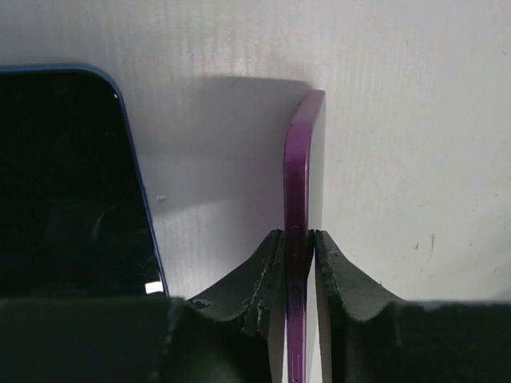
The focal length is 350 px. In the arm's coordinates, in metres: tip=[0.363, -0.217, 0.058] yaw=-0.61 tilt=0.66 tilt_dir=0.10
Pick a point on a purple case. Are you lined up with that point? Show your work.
Purple case: pixel (304, 152)
Spot straight below the gripper: (270, 206)
Gap right in the image ≈ -0.011 m (measured parallel to the ground, though from here the point appears right of the landing spot)
Gap up in the image ≈ 0.047 m
Image right, in the arm's axes = (cos(yaw), sin(yaw)) = (cos(-0.61), sin(-0.61)) = (0.820, -0.573)
Image up, in the arm's axes = (-sin(yaw), cos(yaw)) = (0.573, 0.820)
Move = gap right × image right + gap up × image up = -0.011 × (0.820, -0.573) + 0.047 × (0.573, 0.820) = (0.018, 0.045) m
Goal = tip + move = (0.363, -0.217) + (0.018, 0.045) = (0.381, -0.172) m
Distance to move = √(0.018² + 0.045²) = 0.048 m
Lined up (within 0.02 m)? 0.048 ≥ 0.02, so no
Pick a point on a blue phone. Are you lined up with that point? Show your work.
Blue phone: pixel (50, 183)
Spot straight below the gripper: (270, 206)
Gap right in the image ≈ -0.083 m
Gap up in the image ≈ 0.036 m
Image right, in the arm's axes = (cos(yaw), sin(yaw)) = (cos(-0.61), sin(-0.61)) = (0.820, -0.573)
Image up, in the arm's axes = (-sin(yaw), cos(yaw)) = (0.573, 0.820)
Move = gap right × image right + gap up × image up = -0.083 × (0.820, -0.573) + 0.036 × (0.573, 0.820) = (-0.047, 0.077) m
Goal = tip + move = (0.363, -0.217) + (-0.047, 0.077) = (0.316, -0.140) m
Distance to move = √((-0.047)² + 0.077²) = 0.090 m
Lined up (within 0.02 m)? 0.090 ≥ 0.02, so no
